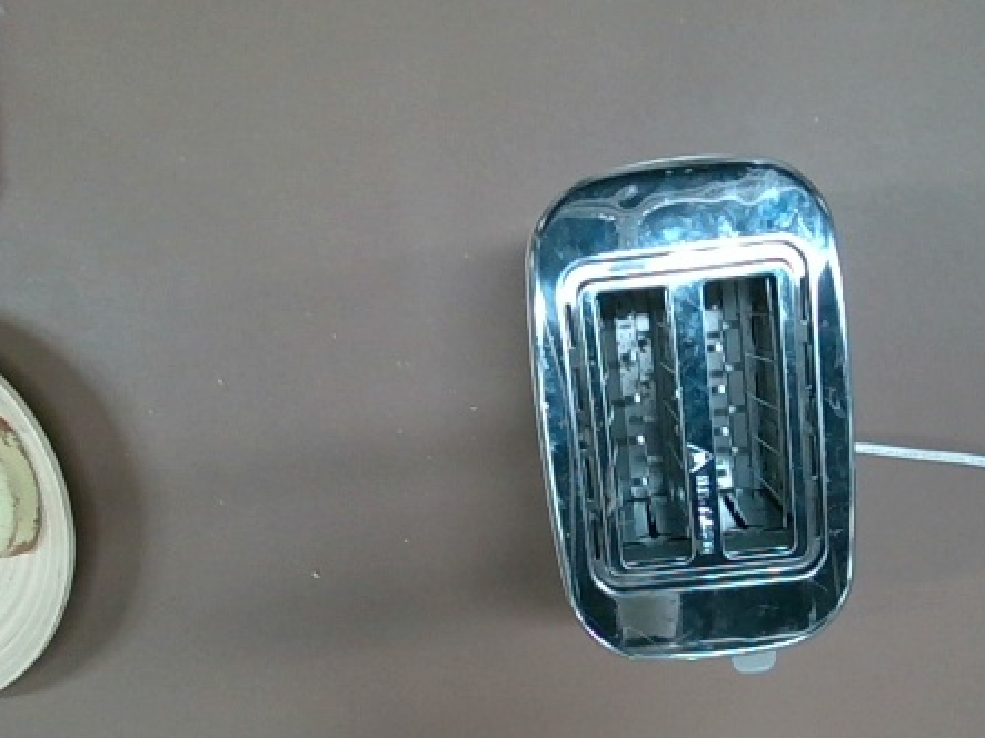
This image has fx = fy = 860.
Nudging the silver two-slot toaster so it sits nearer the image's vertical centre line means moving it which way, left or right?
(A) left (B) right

A

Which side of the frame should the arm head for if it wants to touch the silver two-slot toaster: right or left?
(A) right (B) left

A

